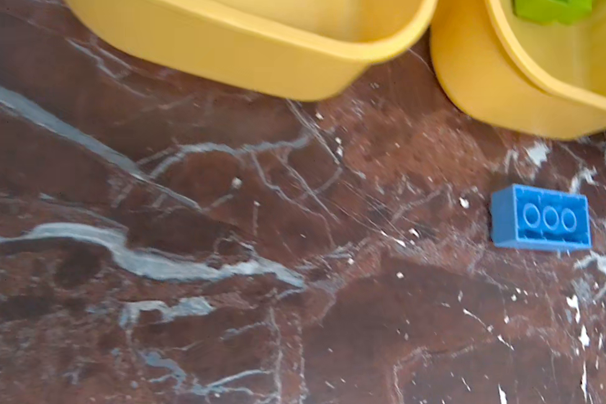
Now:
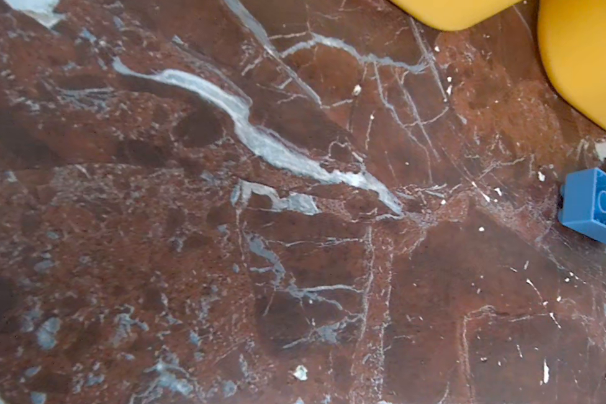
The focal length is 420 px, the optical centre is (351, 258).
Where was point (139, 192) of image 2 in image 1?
[28, 342]
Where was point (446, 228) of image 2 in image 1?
[358, 285]
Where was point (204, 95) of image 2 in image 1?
[78, 237]
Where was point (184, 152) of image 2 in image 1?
[66, 294]
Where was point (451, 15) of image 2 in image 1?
[314, 90]
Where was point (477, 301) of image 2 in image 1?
[407, 347]
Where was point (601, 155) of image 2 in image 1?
[537, 159]
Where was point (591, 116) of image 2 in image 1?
[510, 128]
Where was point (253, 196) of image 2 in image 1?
[142, 313]
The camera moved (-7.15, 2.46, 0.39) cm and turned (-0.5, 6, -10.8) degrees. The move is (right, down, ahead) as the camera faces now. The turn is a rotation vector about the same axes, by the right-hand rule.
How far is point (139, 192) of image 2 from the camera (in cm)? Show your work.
In image 1: (28, 342)
Lens distortion: small
With the camera's turn undone = (28, 342) rotated by (0.5, -6, 10.8) degrees = (-59, 274)
Parallax in x = -59 - 139 = -198 px
Pixels from centre = -59 - 351 = -410 px
Depth = (focal length * move right - pixels from centre * move ahead) / parallax = (420 * (-7.15) - (-410) * 0.39) / (-198) = (-3003 - (-159.9)) / (-198) = -2843.1 / (-198) = 14.4 cm
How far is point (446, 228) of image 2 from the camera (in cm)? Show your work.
In image 1: (358, 285)
Lens distortion: small
With the camera's turn undone = (358, 285) rotated by (0.5, -6, 10.8) degrees = (309, 278)
Parallax in x = 309 - 446 = -137 px
Pixels from centre = 309 - 351 = -42 px
Depth = (focal length * move right - pixels from centre * move ahead) / parallax = (420 * (-7.15) - (-42) * 0.39) / (-137) = (-3003 - (-16.38)) / (-137) = -2986.62 / (-137) = 21.8 cm
